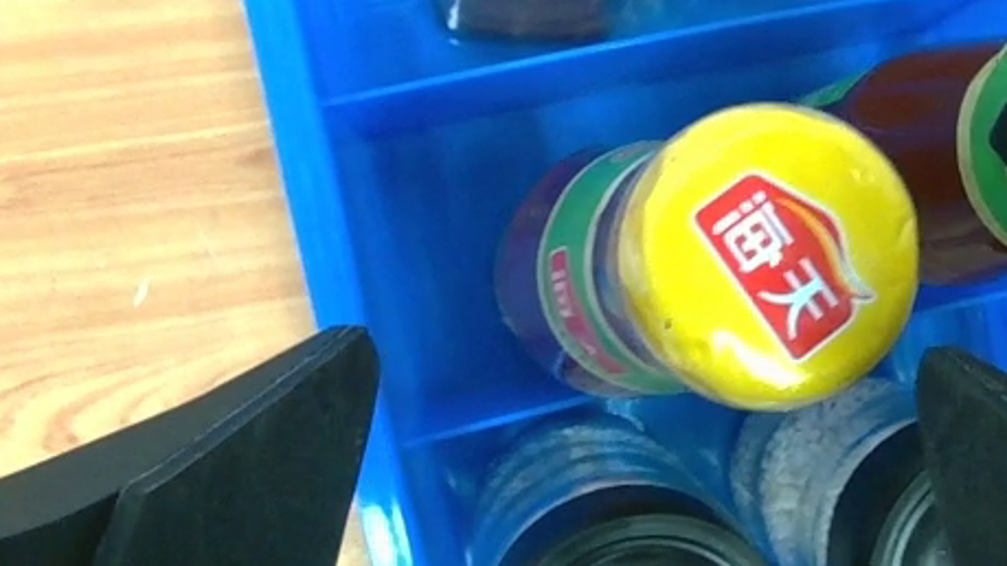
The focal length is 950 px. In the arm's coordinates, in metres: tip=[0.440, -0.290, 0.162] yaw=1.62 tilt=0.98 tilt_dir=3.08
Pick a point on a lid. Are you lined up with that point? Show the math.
Lid: pixel (768, 251)
Spot straight below the gripper: (641, 362)
Error right in the picture ≈ 0.004 m
Error up in the picture ≈ 0.013 m
Picture right, in the arm's axes = (cos(yaw), sin(yaw)) = (cos(1.62), sin(1.62)) = (-0.049, 0.999)
Picture up, in the arm's axes = (-sin(yaw), cos(yaw)) = (-0.999, -0.049)
Move = error right × picture right + error up × picture up = 0.004 × (-0.049, 0.999) + 0.013 × (-0.999, -0.049) = (-0.013, 0.003) m
New position = tip + move = (0.440, -0.290) + (-0.013, 0.003) = (0.427, -0.287) m
Distance to move = √((-0.013)² + 0.003²) = 0.013 m
Lined up (within 0.02 m)? 0.013 < 0.02, so yes
